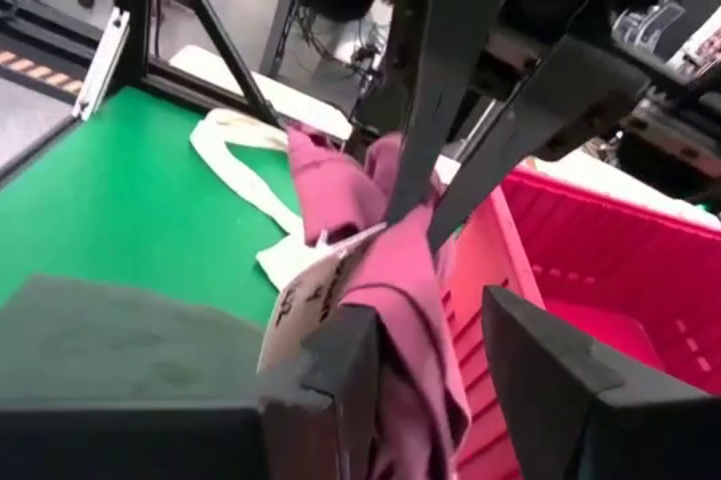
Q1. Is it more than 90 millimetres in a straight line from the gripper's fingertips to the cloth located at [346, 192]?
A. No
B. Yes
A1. A

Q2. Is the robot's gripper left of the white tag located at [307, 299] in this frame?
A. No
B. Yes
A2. A

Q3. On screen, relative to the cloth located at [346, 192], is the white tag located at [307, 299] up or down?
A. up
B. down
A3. B

